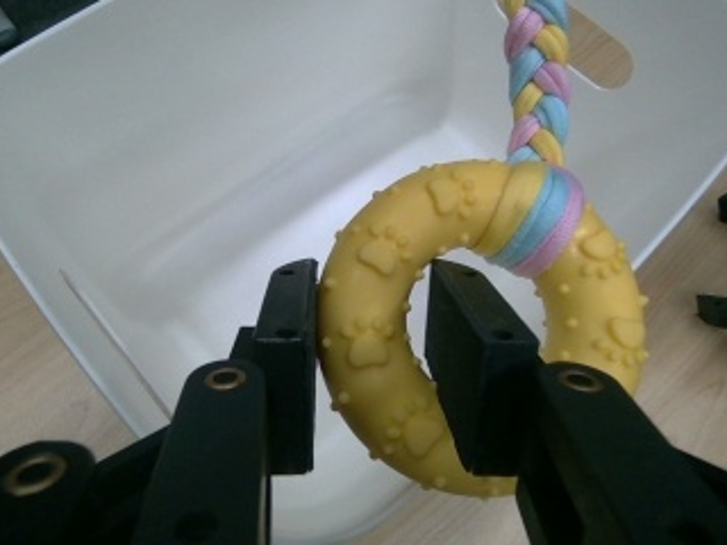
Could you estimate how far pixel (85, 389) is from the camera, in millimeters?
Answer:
254 mm from the camera.
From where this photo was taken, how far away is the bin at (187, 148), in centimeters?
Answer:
Roughly 24.2 cm from the viewpoint.
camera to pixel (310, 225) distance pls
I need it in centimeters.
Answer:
Looks like 30.4 cm.
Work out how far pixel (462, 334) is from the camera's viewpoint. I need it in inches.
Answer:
3.2 in or so.
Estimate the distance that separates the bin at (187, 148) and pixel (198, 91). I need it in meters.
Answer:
I get 0.032 m.
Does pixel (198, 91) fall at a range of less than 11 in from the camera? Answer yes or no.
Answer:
Yes.
